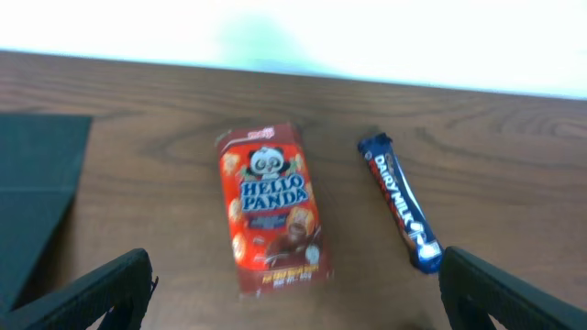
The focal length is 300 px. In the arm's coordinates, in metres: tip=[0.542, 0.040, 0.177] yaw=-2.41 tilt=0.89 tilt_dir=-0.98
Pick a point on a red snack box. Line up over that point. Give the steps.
Red snack box: at (280, 251)
Going straight down, the gripper lands at: (257, 292)
Offset right in the picture ≈ 0.015 m
Offset up in the picture ≈ 0.029 m
Picture right, in the arm's axes = (cos(yaw), sin(yaw)) = (cos(-2.41), sin(-2.41)) = (-0.744, -0.668)
Picture up, in the arm's axes = (-sin(yaw), cos(yaw)) = (0.668, -0.744)
Move = offset right × picture right + offset up × picture up = 0.015 × (-0.744, -0.668) + 0.029 × (0.668, -0.744) = (0.008, -0.032) m
Goal = tip + move = (0.542, 0.040) + (0.008, -0.032) = (0.550, 0.008) m
Length of the move = √(0.008² + (-0.032)²) = 0.033 m
Lined up before moving (within 0.02 m)? 0.033 ≥ 0.02, so no
